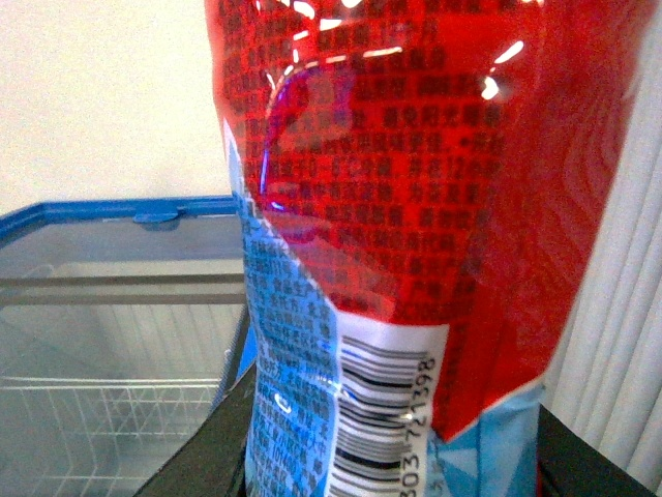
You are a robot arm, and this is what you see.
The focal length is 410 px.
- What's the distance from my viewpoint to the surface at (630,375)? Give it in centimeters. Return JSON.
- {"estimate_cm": 48.0}
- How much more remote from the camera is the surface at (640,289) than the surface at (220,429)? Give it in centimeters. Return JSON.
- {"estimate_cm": 39.3}
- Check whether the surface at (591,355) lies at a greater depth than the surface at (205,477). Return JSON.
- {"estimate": true}
